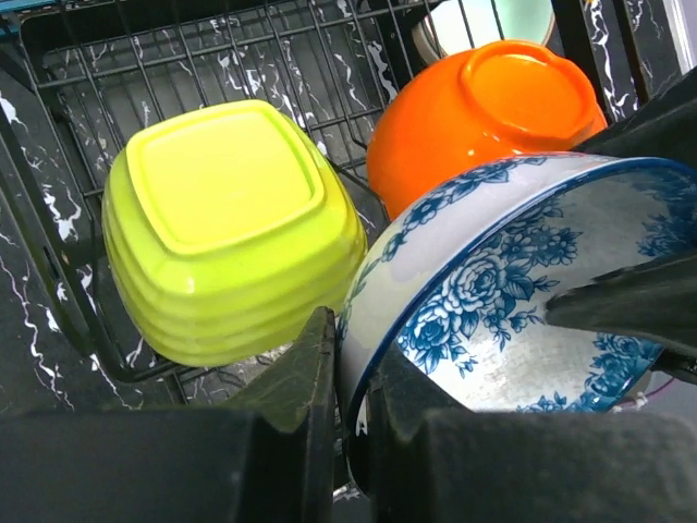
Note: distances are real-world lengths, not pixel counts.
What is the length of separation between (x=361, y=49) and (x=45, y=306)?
1.178 ft

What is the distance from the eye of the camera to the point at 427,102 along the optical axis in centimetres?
19.4

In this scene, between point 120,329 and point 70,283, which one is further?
point 120,329

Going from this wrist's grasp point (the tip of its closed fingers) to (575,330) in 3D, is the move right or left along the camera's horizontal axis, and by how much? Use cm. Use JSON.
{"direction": "right", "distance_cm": 7.9}

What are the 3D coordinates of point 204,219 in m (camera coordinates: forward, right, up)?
(0.157, -0.048, 0.014)

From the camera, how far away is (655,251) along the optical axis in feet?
0.459

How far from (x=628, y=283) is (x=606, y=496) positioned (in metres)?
0.107

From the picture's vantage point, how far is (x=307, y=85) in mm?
440

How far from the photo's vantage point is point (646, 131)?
0.132 m

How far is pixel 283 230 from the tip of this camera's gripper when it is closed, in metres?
0.038

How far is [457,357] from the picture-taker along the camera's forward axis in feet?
0.532

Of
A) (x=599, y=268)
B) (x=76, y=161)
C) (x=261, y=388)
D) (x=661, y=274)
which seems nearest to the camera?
(x=261, y=388)

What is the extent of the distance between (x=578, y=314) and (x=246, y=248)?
102mm

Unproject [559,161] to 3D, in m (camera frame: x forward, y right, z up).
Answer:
(0.106, 0.048, 0.023)

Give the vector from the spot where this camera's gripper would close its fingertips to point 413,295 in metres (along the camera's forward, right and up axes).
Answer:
(-0.053, 0.012, 0.012)

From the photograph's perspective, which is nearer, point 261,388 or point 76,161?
point 261,388

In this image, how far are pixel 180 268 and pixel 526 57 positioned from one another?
6.48 inches

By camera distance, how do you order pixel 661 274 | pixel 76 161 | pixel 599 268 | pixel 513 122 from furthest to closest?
pixel 76 161, pixel 513 122, pixel 599 268, pixel 661 274

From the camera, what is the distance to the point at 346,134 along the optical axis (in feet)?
1.485

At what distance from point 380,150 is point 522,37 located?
0.266 meters

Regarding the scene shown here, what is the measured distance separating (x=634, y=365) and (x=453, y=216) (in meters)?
0.103

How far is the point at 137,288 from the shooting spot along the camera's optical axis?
0.163m

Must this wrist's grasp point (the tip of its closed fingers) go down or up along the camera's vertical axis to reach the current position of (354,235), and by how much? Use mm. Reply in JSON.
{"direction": "up", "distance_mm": 29}

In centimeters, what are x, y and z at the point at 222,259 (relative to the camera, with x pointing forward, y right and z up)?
(15.3, -4.0, 0.1)

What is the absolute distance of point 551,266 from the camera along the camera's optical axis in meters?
0.152

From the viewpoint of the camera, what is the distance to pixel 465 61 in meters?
0.192
